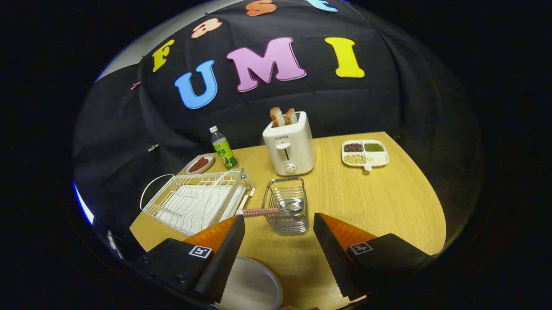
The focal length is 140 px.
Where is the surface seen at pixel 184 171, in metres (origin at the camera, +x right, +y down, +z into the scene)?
(-0.496, 0.064, 0.616)

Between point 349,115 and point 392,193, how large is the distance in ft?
1.699

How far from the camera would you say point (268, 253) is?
0.216 m

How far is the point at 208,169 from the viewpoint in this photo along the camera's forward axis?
61.1 cm

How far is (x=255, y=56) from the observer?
476 millimetres

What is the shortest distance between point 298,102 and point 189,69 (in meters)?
0.675

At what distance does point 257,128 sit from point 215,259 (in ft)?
2.343

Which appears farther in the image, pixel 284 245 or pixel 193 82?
pixel 193 82

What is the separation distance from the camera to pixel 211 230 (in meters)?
0.098

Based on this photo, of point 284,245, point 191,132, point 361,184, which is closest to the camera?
point 284,245

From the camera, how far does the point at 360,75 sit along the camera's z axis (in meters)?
0.477

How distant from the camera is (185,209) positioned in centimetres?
37.4

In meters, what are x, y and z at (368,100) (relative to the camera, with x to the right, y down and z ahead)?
(0.448, -0.352, 0.552)

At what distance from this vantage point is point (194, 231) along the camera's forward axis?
28.6cm

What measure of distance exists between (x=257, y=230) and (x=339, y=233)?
0.237 metres

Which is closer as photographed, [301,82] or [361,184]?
[361,184]

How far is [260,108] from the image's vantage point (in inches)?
25.58

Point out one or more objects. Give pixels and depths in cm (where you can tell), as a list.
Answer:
- green bottle [224, 148]: 49.6 cm
- cream toaster [290, 144]: 35.0 cm
- wire basket [288, 204]
